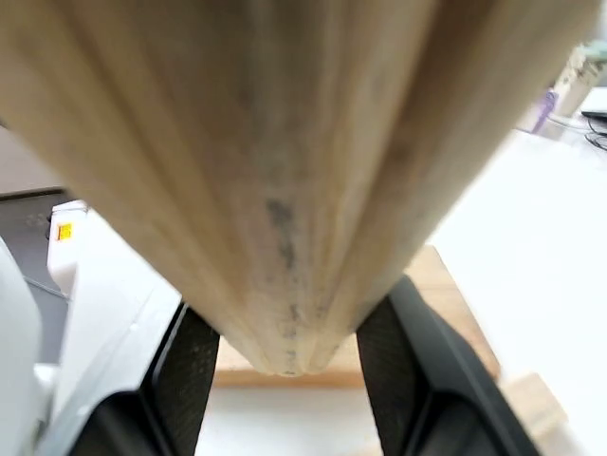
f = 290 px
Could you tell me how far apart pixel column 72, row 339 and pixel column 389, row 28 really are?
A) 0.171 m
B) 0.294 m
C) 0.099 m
B)
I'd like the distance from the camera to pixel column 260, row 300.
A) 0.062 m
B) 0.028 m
A)
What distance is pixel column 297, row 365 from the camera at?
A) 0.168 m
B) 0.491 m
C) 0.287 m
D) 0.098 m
D)
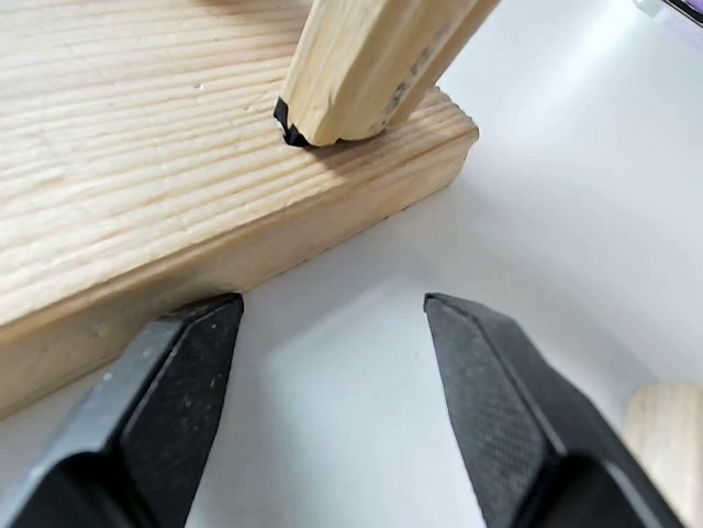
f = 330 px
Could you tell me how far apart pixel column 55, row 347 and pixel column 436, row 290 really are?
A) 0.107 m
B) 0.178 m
A)
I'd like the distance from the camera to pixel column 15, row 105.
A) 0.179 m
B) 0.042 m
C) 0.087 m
C)
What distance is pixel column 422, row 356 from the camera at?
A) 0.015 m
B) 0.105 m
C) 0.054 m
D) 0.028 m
B)
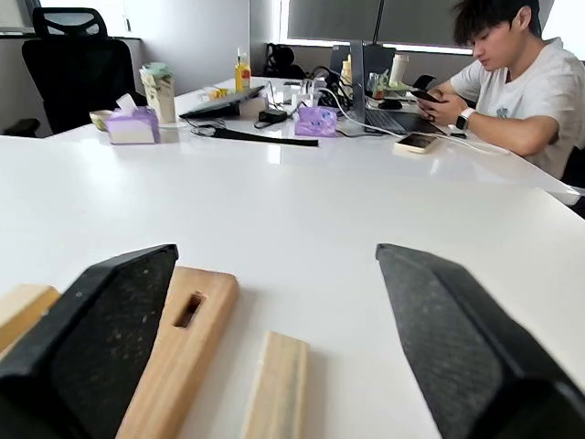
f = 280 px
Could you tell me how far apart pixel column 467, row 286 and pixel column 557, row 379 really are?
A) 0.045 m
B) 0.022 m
B)
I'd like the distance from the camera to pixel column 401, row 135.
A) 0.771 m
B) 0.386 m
A)
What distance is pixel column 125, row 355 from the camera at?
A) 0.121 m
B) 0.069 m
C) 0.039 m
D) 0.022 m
B)
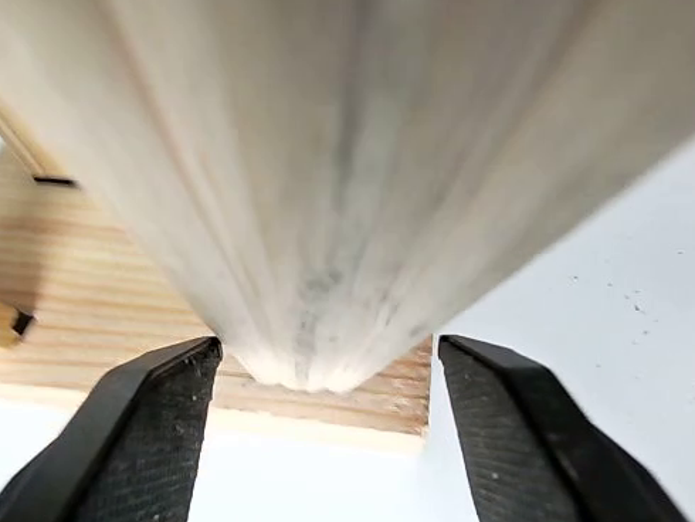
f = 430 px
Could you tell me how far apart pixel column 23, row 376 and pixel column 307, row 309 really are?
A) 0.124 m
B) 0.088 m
A)
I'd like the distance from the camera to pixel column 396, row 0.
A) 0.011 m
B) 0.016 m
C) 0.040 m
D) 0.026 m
C)
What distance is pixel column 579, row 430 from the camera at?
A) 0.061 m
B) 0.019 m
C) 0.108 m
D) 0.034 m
A)
